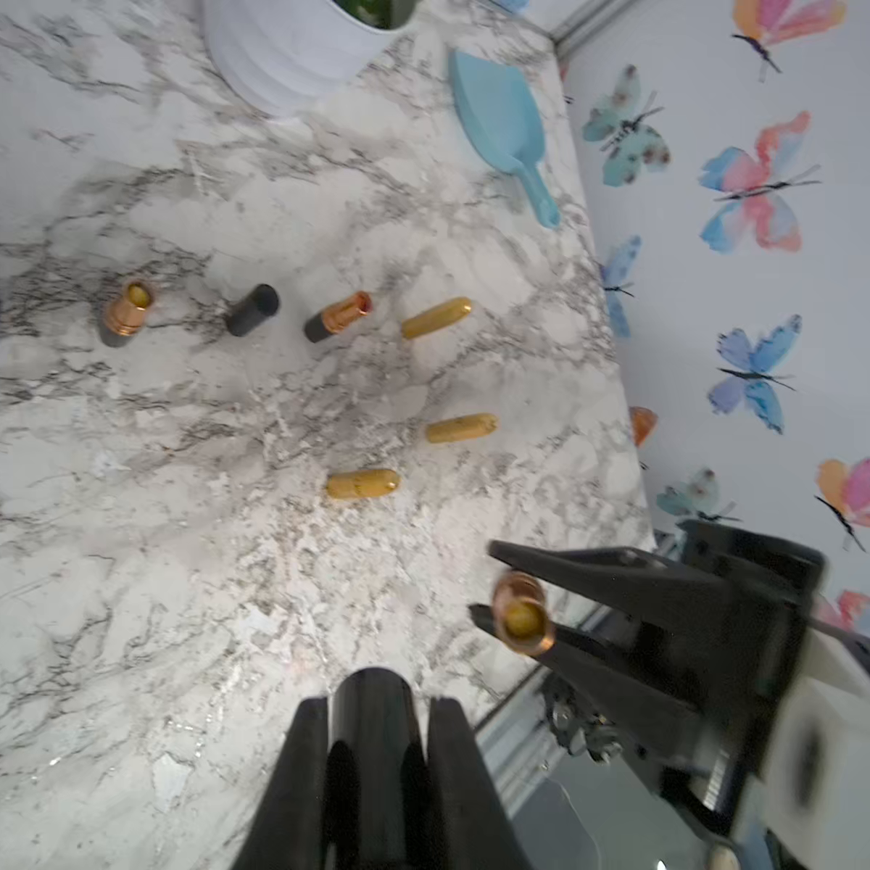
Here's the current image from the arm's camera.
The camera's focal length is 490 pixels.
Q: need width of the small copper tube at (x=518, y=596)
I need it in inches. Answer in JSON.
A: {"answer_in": 0.7}
